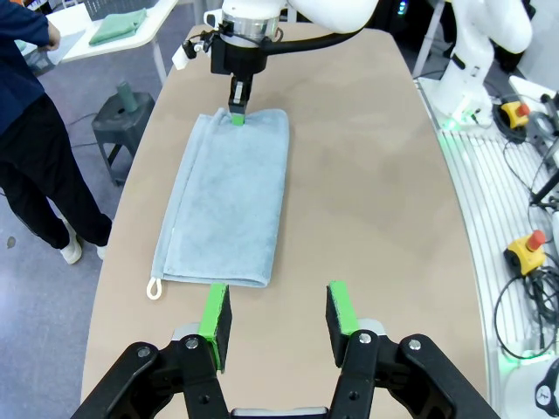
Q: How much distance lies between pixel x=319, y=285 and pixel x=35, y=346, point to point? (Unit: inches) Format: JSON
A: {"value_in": 60.5}
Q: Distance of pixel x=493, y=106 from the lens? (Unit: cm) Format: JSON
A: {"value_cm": 84.9}
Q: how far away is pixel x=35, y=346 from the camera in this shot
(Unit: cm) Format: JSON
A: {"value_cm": 113.7}
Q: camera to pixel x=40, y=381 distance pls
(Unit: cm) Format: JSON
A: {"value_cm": 105.4}
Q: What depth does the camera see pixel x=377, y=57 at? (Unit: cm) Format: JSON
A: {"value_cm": 73.9}
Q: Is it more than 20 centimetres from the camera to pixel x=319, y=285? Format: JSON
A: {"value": true}
